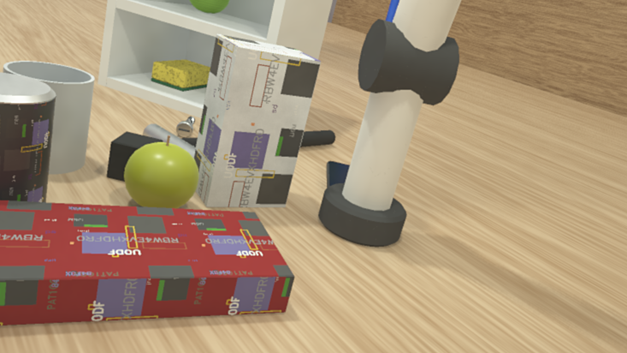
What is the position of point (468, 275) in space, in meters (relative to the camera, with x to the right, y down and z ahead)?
(0.161, 0.102, 0.540)

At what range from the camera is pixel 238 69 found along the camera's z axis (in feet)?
1.625

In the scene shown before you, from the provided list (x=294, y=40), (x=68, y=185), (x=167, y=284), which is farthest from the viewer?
(x=294, y=40)

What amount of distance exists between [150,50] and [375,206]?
61.7 centimetres

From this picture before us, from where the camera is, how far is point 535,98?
265.2 cm

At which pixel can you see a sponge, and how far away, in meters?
(180, 74), 0.902 meters

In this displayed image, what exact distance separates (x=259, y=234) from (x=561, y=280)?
0.362 m

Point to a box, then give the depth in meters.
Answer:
[252, 122], 0.526 meters

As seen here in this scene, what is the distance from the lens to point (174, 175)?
0.479 metres

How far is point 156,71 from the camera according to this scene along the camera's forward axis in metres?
0.915

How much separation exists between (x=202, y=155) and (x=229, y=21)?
17.02 inches

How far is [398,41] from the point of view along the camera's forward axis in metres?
0.486

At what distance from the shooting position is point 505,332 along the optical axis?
45.4 cm

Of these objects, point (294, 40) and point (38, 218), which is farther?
point (294, 40)

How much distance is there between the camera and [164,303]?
0.358m

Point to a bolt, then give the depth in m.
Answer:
(186, 127), 0.725 m

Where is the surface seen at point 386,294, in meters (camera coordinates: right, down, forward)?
(0.065, 0.105, 0.465)

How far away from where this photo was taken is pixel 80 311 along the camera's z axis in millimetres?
337

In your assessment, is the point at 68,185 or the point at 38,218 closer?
the point at 38,218

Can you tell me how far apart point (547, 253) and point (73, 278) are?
1.811 ft
